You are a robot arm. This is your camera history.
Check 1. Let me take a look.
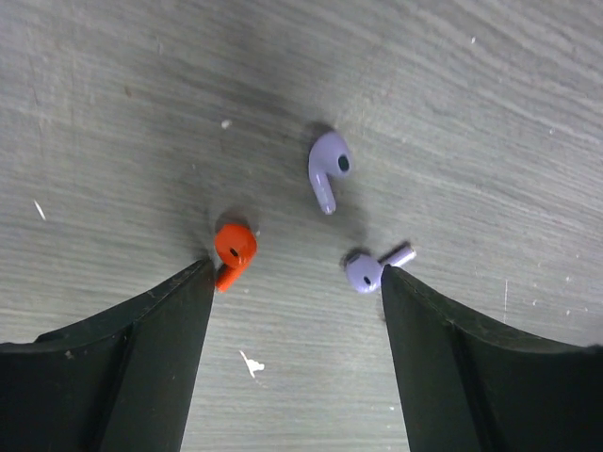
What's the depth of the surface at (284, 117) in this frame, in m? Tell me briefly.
Maybe 0.124 m.
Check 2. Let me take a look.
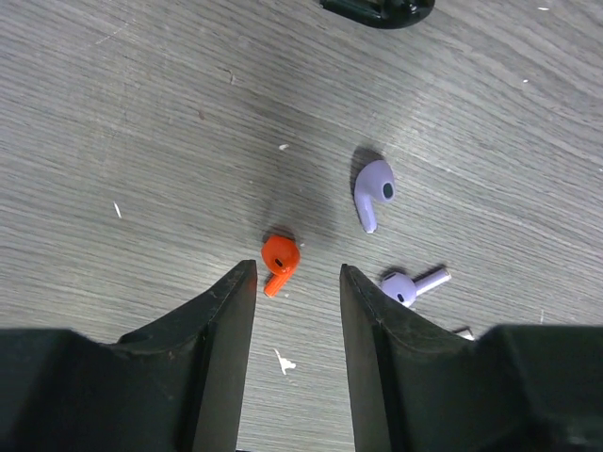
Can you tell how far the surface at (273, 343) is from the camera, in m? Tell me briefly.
Roughly 0.194 m.
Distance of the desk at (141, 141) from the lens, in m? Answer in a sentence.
That's 0.129 m.
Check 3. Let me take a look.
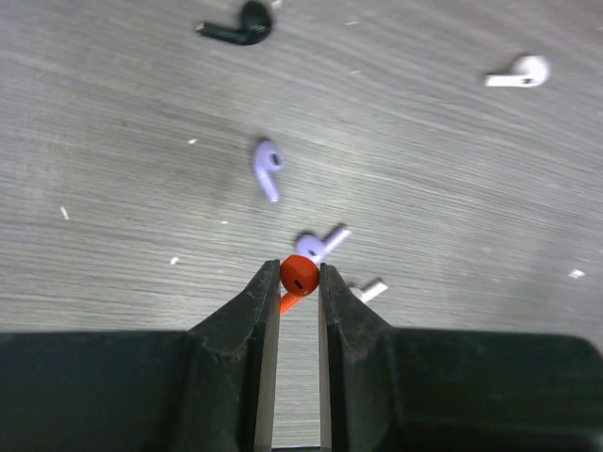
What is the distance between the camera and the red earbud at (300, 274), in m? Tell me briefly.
0.139 m from the camera.
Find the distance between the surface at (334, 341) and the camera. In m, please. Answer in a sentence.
Its depth is about 0.071 m.
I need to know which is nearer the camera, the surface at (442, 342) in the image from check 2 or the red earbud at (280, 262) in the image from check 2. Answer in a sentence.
The surface at (442, 342) in the image from check 2 is nearer the lens.
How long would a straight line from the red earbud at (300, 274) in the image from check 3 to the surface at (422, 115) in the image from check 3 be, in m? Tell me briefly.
Roughly 0.123 m.
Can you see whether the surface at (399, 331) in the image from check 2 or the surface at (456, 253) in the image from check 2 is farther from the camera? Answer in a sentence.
The surface at (456, 253) in the image from check 2 is the more distant one.
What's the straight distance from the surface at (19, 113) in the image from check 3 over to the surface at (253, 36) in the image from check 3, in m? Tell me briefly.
0.104 m or so.
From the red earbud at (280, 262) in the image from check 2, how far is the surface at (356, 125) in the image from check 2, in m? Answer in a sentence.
That's roughly 0.062 m.
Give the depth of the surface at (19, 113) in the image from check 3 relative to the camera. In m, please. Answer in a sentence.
I'd say 0.153 m.
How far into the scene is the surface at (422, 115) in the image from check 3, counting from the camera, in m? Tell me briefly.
Close to 0.203 m.
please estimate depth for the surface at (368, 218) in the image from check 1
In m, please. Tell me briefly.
Roughly 0.155 m from the viewpoint.
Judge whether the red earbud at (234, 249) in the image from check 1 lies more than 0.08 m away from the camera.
Yes.
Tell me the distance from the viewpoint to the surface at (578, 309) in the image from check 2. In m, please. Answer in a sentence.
It's 0.199 m away.
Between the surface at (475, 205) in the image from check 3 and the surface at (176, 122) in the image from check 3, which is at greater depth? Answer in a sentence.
I'd go with the surface at (475, 205) in the image from check 3.
